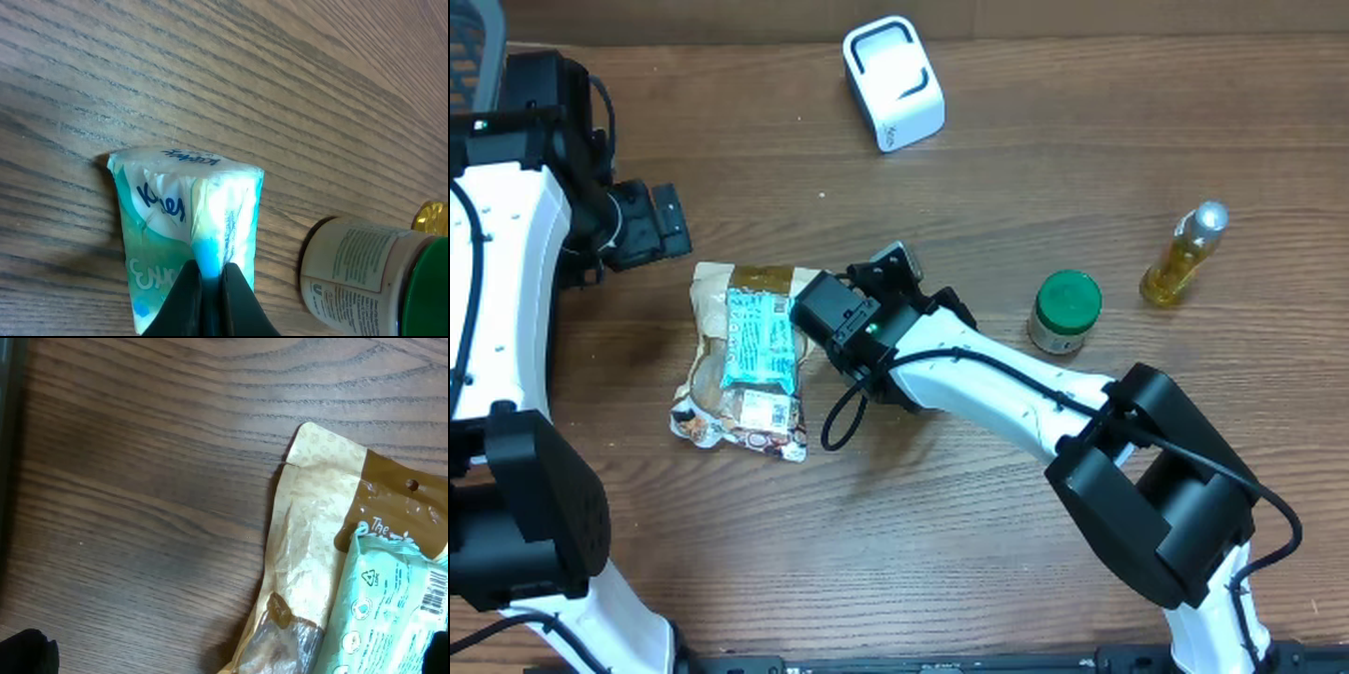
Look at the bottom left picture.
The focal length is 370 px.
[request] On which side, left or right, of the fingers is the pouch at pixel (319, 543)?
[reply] Looks like right.
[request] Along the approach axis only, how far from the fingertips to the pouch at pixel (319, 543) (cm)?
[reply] I'd say 11.3 centimetres.
